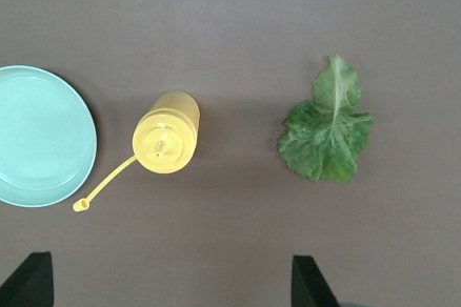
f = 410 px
The side offset from the fingertips to the lettuce leaf @ (323,140) works out to 6.8 inches right.
In the pointing direction, the distance still to close between the jaws and the lettuce leaf @ (323,140) is 14.8 inches.
Relative to the gripper, the yellow squeeze bottle @ (166,132) is on the left.
In the gripper's forward direction, the gap from the tips to the yellow squeeze bottle @ (166,132) measures 9.0 inches.
